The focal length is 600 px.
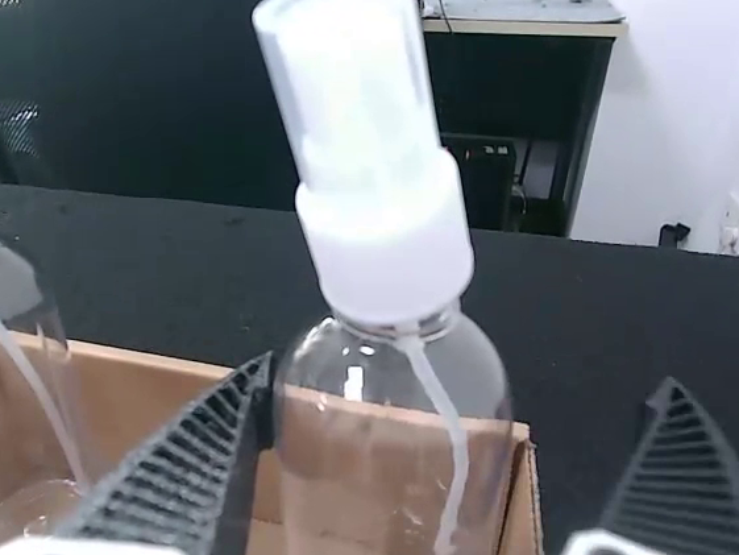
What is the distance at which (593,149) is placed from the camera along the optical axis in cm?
138.3

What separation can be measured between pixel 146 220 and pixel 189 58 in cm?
25.5

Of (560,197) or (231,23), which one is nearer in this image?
(231,23)

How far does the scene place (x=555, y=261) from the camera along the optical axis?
30.0 centimetres

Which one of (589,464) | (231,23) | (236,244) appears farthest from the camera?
(231,23)

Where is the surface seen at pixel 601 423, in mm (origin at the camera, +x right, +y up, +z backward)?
(81, -51, -215)

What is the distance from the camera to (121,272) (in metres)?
0.289

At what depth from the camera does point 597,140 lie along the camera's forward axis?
1371 millimetres

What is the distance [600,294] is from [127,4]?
0.452 m

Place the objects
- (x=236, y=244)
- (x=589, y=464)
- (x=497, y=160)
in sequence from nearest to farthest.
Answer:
(x=589, y=464) → (x=236, y=244) → (x=497, y=160)

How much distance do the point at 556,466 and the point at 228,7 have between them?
0.450 metres

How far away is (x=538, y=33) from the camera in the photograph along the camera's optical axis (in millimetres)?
1281

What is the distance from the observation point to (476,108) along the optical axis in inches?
55.91

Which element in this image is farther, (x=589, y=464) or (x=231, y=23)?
(x=231, y=23)

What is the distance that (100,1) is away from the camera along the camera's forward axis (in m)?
0.502

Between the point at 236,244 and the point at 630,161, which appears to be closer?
the point at 236,244

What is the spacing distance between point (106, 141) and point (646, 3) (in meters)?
1.120

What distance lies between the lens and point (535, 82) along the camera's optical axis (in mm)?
1369

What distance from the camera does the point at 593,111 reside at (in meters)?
1.353

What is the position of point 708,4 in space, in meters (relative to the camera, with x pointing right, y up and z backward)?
(0.640, 0.517, -1.156)

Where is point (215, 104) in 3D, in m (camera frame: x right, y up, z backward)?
(-0.141, 0.158, -0.542)

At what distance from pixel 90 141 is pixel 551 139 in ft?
3.685

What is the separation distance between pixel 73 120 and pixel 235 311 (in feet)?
1.346
